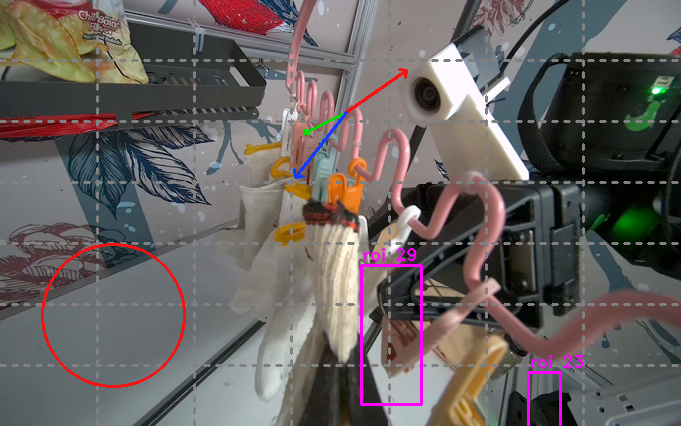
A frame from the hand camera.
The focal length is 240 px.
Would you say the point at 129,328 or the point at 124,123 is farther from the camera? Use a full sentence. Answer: Of the point at 129,328 and the point at 124,123, the one farther from the camera is the point at 129,328.
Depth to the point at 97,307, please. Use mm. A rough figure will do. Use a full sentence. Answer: As far as I can tell, the point at 97,307 is 427 mm from the camera.
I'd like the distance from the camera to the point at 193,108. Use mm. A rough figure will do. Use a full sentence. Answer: As far as I can tell, the point at 193,108 is 339 mm from the camera.
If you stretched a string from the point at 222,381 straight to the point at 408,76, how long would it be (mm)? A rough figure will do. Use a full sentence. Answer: As the crow flies, the point at 222,381 to the point at 408,76 is 481 mm.
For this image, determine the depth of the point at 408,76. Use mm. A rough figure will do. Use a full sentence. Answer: From the lens, the point at 408,76 is about 144 mm away.
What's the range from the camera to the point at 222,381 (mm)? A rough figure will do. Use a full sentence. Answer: Relative to the camera, the point at 222,381 sits at a depth of 392 mm.
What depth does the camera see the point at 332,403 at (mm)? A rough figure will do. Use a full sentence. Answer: The point at 332,403 is at a depth of 61 mm.
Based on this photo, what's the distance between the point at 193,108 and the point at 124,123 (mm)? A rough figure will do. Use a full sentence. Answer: The straight-line distance between the point at 193,108 and the point at 124,123 is 81 mm.
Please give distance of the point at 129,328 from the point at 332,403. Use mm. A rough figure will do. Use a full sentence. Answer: A string stretched from the point at 129,328 to the point at 332,403 would measure 529 mm.
